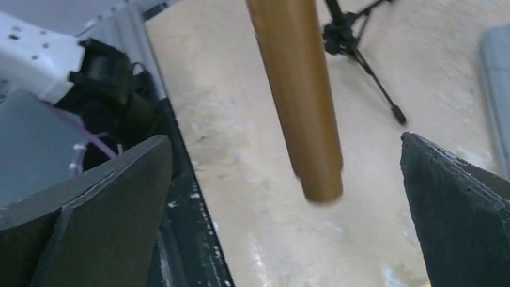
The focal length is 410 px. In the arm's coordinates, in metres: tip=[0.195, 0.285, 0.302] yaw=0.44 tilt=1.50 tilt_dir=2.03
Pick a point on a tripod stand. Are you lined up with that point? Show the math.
Tripod stand: at (342, 43)
Where the gripper would land if lowered straight down: below the image
Offset right in the image ≈ -0.006 m
Offset up in the image ≈ 0.259 m
Image right, in the arm's axes = (cos(yaw), sin(yaw)) = (cos(0.44), sin(0.44)) = (0.905, 0.426)
Image up, in the arm's axes = (-sin(yaw), cos(yaw)) = (-0.426, 0.905)
Move = offset right × image right + offset up × image up = -0.006 × (0.905, 0.426) + 0.259 × (-0.426, 0.905) = (-0.116, 0.232) m
New position = tip + move = (0.195, 0.285) + (-0.116, 0.232) = (0.079, 0.517) m
Distance to move = √((-0.116)² + 0.232²) = 0.259 m
Lined up (within 0.02 m)? 0.259 ≥ 0.02, so no
